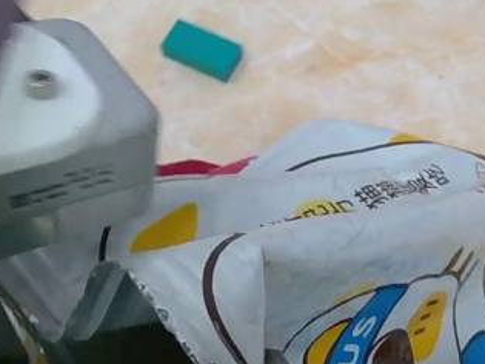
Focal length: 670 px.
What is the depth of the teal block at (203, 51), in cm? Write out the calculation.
Physical size ≈ 5.3 cm
Edges: (167, 35), (238, 66)
Size in pixels = √((238 − 167)² + (66 − 35)²) = 77 px
Depth = focal length × physical size ÷ size in pixels = 670 × 5.3 ÷ 77 = 46.1 cm
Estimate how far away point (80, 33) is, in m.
0.130
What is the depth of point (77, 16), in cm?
46.8
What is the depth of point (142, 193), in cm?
13.2
